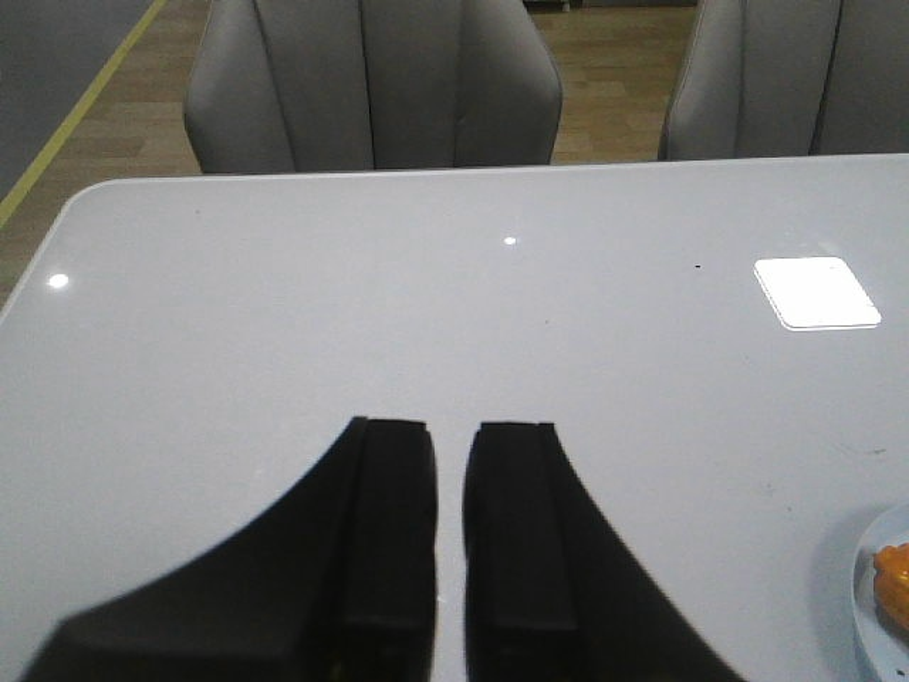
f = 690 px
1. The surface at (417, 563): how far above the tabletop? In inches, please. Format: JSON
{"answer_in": 13.3}
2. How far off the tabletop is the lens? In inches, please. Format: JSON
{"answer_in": 16.4}
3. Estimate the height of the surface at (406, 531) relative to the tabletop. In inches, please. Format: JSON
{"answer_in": 13.2}
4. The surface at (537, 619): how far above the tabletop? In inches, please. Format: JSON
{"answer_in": 13.6}
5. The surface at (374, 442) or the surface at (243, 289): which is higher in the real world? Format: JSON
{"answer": "surface at (374, 442)"}
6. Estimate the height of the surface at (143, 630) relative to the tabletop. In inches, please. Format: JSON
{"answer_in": 14.0}
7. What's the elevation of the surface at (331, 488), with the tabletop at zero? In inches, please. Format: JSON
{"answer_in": 13.3}
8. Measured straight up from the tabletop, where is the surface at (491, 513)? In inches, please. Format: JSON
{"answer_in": 13.2}
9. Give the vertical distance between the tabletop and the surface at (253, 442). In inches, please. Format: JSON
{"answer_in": 0.0}
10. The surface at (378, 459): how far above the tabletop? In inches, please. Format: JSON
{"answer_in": 12.9}
